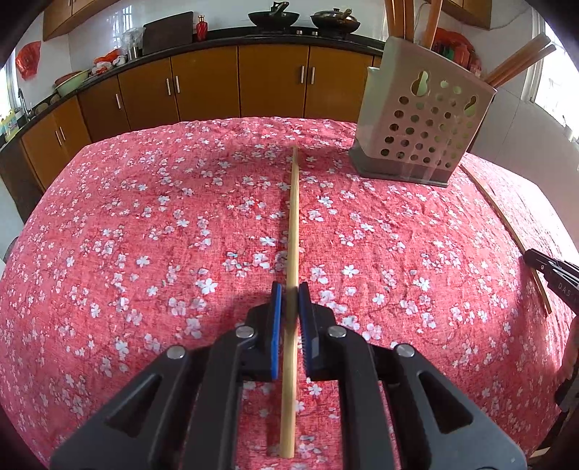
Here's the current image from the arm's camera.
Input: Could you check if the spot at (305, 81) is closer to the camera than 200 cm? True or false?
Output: True.
